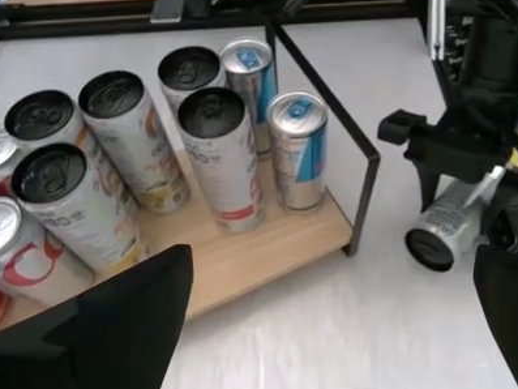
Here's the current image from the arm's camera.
| the thin black rail at pixel (325,93) from gripper fingertips | 27.5 cm. |
